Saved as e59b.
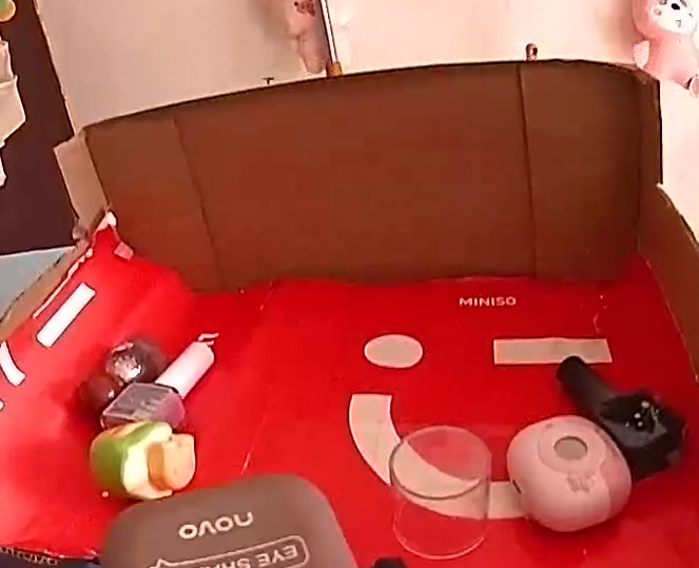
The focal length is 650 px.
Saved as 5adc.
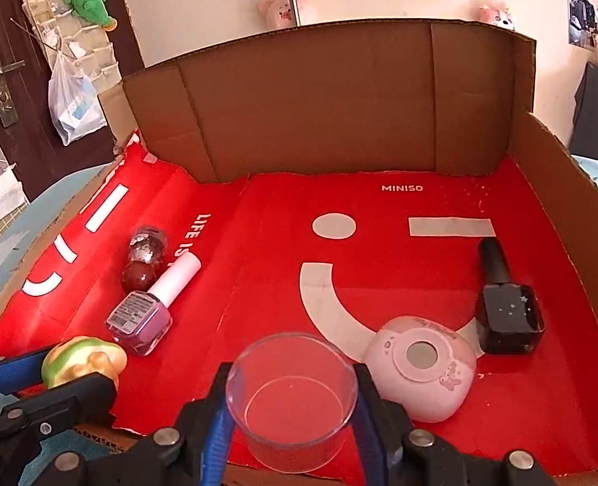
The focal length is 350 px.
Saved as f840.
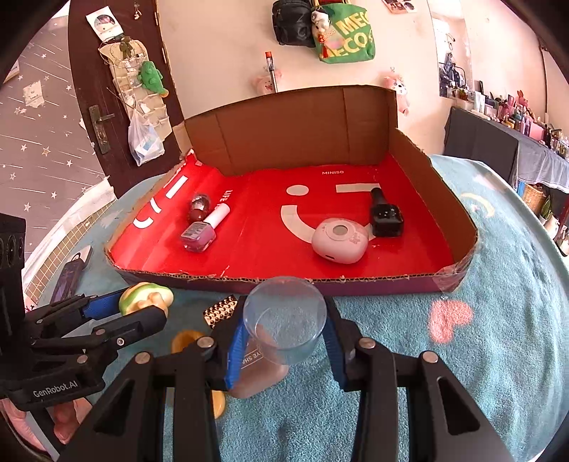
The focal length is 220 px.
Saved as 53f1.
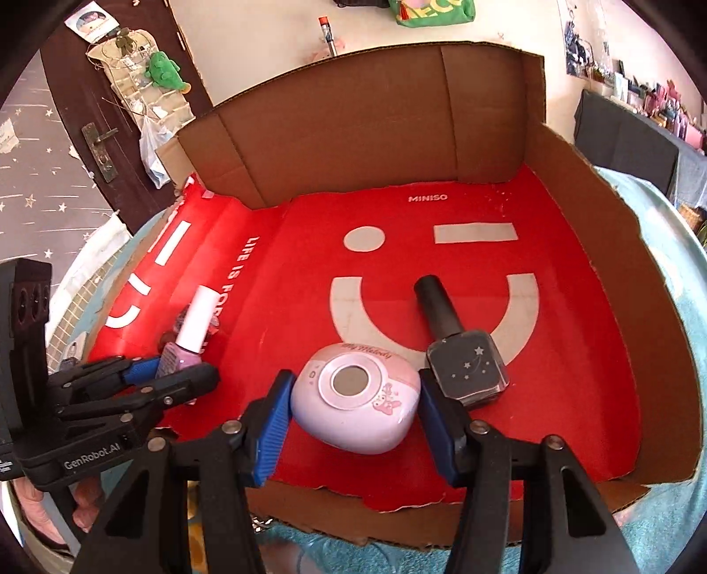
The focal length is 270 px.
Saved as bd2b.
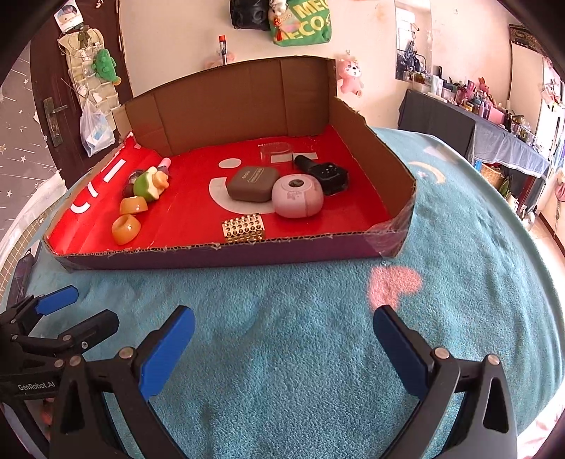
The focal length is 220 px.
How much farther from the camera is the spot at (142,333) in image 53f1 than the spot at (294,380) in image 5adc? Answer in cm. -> 9.2cm.
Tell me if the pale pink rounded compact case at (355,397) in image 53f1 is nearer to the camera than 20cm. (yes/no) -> Yes.
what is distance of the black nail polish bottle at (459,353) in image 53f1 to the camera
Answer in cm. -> 11.6cm.
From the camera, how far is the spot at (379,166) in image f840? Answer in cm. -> 32.1cm.
